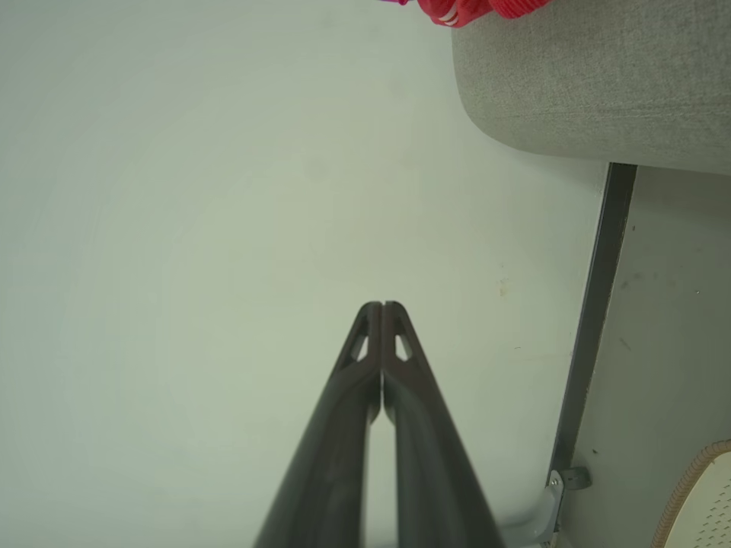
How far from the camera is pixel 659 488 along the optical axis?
562 mm

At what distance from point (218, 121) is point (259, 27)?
0.407ft

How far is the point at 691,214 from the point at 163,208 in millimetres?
750

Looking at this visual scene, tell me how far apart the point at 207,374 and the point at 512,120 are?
23.58 inches

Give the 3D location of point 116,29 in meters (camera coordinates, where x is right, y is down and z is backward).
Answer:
(-0.290, -0.286, -0.470)

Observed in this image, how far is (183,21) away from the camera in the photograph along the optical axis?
475 millimetres

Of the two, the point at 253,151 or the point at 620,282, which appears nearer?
the point at 253,151

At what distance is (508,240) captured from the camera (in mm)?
620

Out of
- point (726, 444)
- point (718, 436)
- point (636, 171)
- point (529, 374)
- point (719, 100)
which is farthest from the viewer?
point (529, 374)

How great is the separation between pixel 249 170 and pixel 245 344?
0.281 m

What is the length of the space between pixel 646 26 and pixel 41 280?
0.725 m

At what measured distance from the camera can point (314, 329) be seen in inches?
25.31

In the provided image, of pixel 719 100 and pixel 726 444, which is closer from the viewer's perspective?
pixel 719 100

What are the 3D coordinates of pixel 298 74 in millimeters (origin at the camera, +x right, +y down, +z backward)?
(-85, -255, -509)

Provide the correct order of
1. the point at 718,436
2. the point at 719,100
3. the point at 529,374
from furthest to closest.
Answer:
the point at 529,374
the point at 718,436
the point at 719,100

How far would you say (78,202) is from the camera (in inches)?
21.04

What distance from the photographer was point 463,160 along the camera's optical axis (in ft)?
1.860

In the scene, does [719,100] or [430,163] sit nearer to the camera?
[719,100]

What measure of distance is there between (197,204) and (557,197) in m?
0.554

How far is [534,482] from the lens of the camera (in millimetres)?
843

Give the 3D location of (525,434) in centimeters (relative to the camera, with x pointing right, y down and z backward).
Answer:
(35.4, 35.7, -78.4)

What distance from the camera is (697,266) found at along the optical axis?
492 millimetres

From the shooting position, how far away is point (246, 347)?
64.3 centimetres
